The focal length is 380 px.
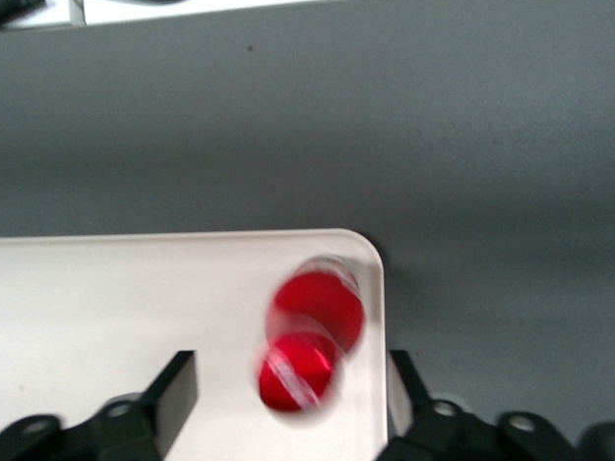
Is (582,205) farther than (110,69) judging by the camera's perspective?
No

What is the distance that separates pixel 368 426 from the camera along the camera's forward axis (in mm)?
292

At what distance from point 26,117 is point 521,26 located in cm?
39.4

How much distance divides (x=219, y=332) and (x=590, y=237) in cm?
29.3

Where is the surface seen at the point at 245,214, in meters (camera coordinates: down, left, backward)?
(-0.012, 0.048, -0.297)

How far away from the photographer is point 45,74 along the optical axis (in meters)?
0.305

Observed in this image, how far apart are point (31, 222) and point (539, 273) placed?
15.85 inches

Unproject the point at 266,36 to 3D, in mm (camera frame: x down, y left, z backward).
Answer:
(-150, 32, -293)

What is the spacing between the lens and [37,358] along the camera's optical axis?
0.308 metres

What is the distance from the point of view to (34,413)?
0.309m

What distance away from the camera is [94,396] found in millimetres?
305

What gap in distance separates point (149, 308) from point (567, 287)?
1.062 feet

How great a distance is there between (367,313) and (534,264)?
132mm

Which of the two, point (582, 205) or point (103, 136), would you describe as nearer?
point (582, 205)

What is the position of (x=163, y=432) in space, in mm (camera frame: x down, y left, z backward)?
(61, 44, -114)

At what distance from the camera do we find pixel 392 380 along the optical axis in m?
0.127

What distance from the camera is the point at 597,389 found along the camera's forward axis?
0.925 feet

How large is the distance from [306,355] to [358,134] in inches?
7.98

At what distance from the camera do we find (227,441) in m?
0.299

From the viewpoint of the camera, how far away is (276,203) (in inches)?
11.61
